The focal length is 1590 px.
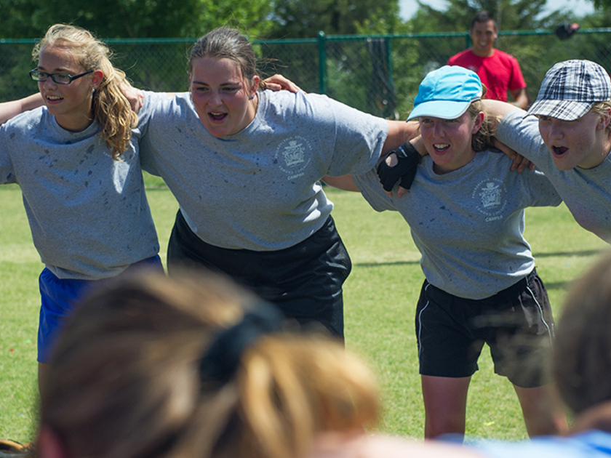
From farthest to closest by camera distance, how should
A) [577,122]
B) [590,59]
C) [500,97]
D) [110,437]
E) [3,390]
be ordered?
[590,59] > [500,97] > [3,390] > [577,122] > [110,437]

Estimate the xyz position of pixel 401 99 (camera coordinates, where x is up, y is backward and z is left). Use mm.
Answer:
(2799, -34153, -2077)

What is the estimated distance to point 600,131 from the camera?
6.76 metres

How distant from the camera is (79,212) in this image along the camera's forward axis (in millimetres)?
7339

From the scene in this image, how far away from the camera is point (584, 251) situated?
1794 centimetres

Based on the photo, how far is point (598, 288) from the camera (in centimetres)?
243

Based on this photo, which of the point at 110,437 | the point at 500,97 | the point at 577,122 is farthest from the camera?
the point at 500,97

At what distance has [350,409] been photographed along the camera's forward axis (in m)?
2.26

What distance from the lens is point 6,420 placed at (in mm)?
9146

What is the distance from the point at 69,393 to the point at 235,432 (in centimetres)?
29

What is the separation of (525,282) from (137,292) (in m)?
5.32

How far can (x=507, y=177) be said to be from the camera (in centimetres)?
738

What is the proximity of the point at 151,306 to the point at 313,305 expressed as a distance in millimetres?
5798

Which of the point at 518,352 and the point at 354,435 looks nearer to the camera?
the point at 354,435

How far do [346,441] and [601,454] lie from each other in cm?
36

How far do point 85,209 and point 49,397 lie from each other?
5.04 metres

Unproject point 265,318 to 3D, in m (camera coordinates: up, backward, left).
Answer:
(-0.13, -2.34, 0.06)

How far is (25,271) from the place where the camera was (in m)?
16.6

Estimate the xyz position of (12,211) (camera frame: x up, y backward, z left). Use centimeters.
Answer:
(26, -2438, 448)

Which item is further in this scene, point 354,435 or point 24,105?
point 24,105

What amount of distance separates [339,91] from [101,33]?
2173 centimetres

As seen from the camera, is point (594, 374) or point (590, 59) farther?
point (590, 59)

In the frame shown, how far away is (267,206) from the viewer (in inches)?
302
